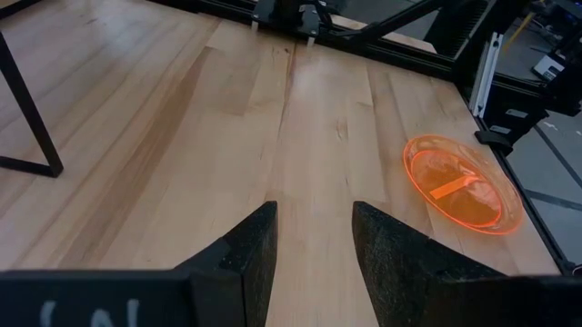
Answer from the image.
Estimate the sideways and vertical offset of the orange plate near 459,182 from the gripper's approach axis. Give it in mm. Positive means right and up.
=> (207, -95)
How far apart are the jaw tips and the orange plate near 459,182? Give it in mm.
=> 344
